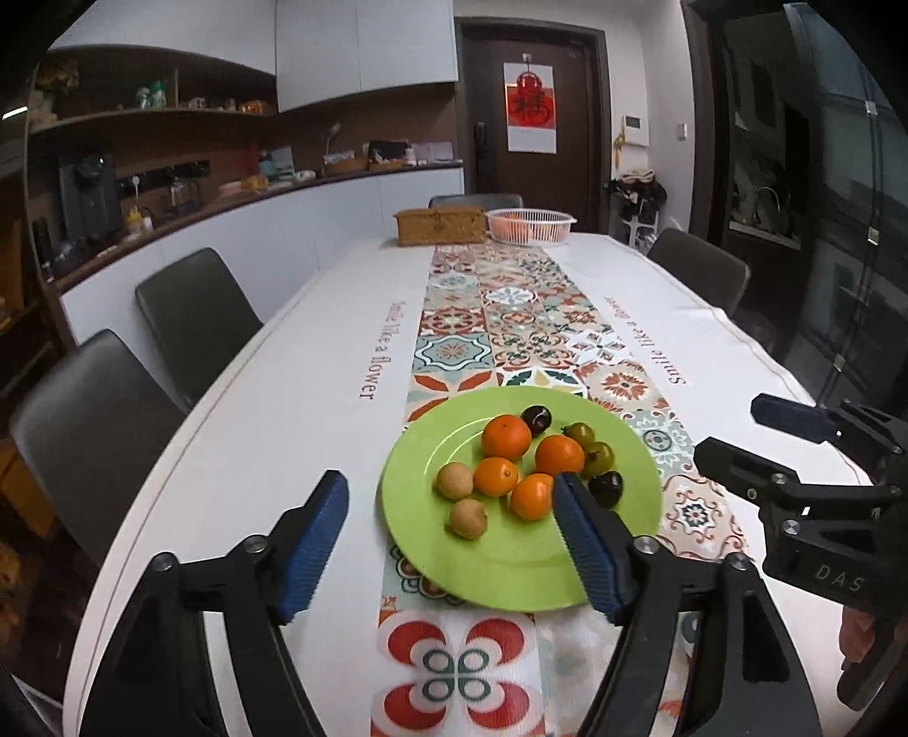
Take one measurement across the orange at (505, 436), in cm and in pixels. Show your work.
Physical span ≈ 4.0 cm
Endpoints: (482, 433), (531, 441)
Apparent span = √((531 - 482)² + (441 - 433)²) = 50 px
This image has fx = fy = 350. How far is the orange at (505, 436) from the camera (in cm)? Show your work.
Distance = focal length · physical span / apparent span = 350 · 4.0 / 50 = 28.0 cm
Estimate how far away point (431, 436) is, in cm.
30.5
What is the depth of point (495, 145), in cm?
191.5
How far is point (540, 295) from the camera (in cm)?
60.2
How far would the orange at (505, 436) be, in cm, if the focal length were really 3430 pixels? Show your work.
Distance = focal length · physical span / apparent span = 3430 · 4.0 / 50 = 274.4 cm
